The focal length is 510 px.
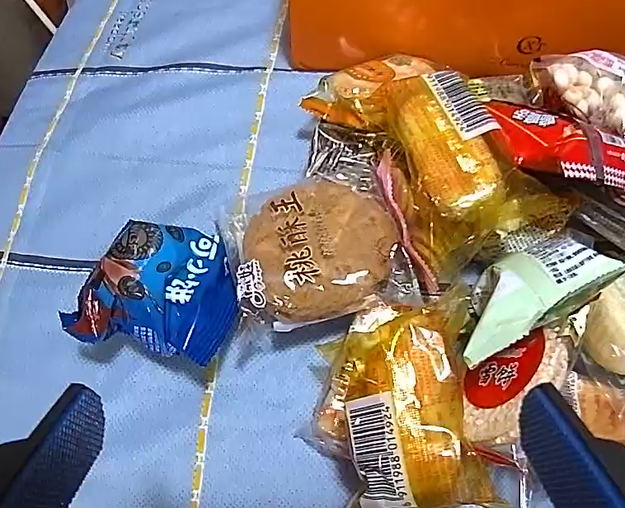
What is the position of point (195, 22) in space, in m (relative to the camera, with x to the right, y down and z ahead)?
(-0.097, -0.192, 0.384)

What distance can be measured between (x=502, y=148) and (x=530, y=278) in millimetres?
71

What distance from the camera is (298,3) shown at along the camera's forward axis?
11.87 inches

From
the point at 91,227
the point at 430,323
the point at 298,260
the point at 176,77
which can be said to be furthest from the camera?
the point at 176,77

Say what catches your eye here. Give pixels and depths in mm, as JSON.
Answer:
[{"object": "yellow pack", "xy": [408, 423], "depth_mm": 191}, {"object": "blue cloth", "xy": [152, 118], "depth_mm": 343}, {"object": "blue pack", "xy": [157, 295], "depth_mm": 236}]

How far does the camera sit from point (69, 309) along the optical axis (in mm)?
287

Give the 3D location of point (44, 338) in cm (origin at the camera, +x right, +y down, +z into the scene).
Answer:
(-16.5, 5.3, 27.9)

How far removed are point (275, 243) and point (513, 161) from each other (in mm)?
127

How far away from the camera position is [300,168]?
12.87 inches

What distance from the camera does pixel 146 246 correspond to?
24.9cm

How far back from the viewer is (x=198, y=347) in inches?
9.61

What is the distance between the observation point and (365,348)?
21.4 centimetres

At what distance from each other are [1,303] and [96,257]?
7.5cm

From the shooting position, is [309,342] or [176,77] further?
[176,77]

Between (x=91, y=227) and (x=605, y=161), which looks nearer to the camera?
(x=605, y=161)

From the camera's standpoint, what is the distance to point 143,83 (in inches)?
14.03

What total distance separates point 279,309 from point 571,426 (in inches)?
6.66

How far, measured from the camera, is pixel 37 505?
3.01 inches
